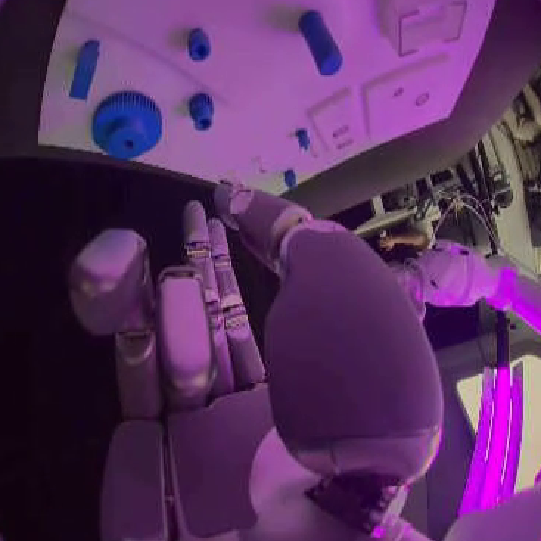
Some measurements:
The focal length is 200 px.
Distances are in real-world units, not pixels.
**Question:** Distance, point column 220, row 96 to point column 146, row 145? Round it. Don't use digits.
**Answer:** seven centimetres

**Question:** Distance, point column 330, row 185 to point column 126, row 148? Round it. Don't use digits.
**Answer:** forty-two centimetres

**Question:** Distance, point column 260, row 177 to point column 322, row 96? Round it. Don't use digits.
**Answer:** sixteen centimetres

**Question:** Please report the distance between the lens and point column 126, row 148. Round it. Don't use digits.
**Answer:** thirteen centimetres

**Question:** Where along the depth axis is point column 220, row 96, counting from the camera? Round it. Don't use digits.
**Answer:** fifteen centimetres

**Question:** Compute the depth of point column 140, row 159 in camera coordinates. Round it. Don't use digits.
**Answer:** eighteen centimetres

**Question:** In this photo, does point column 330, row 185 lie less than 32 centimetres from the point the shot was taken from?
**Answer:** nope

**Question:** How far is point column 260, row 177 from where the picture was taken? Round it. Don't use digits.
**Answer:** thirty-two centimetres

